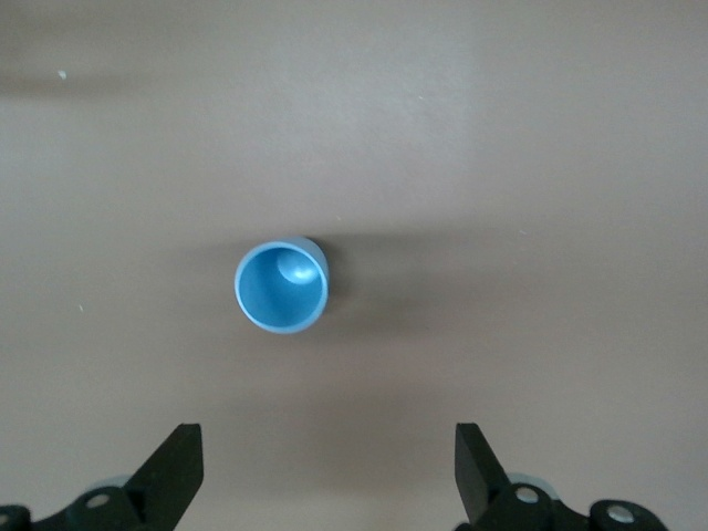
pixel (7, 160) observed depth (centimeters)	45.5
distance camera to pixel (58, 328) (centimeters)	50.2
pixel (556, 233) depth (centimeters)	46.1
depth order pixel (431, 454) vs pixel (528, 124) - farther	pixel (431, 454)
